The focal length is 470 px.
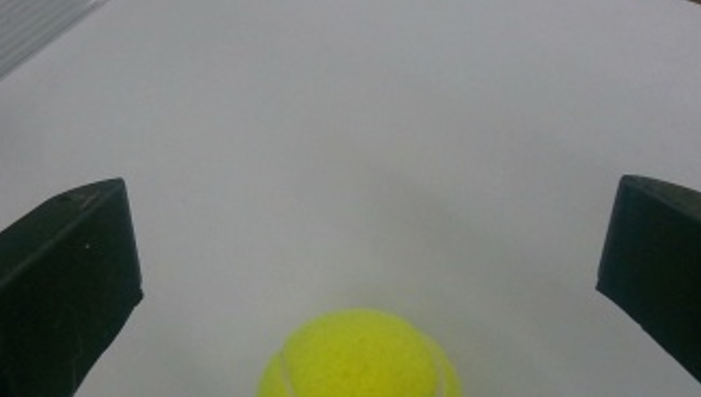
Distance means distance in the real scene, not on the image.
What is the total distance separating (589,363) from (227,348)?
146 millimetres

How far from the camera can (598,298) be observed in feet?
0.62

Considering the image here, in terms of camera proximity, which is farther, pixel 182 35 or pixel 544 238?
pixel 182 35

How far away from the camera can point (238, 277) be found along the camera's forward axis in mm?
216

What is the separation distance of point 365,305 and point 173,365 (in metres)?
0.09

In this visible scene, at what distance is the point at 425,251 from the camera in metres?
0.21

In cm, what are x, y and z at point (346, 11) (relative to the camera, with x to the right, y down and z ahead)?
(-0.3, -11.5, 28.9)

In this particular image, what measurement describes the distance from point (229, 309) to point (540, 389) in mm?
132

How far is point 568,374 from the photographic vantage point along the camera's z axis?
178 mm

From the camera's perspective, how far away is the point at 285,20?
0.29 metres

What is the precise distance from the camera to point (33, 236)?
0.215 feet

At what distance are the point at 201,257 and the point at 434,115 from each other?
0.448 feet

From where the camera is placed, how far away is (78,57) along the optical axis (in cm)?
30.7

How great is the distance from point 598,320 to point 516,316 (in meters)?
0.03

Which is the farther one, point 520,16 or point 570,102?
point 520,16

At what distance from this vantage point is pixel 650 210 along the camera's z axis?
77 mm

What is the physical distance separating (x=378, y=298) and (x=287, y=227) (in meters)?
0.06

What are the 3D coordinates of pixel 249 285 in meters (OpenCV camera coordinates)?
(-0.047, 0.040, 0.214)

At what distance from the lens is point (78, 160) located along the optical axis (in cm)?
26.3

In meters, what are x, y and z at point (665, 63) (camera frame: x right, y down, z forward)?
(0.155, -0.067, 0.236)

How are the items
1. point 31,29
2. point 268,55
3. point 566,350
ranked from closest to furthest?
1. point 566,350
2. point 268,55
3. point 31,29

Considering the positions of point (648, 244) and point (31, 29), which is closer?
point (648, 244)

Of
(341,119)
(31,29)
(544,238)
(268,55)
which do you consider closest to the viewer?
(544,238)
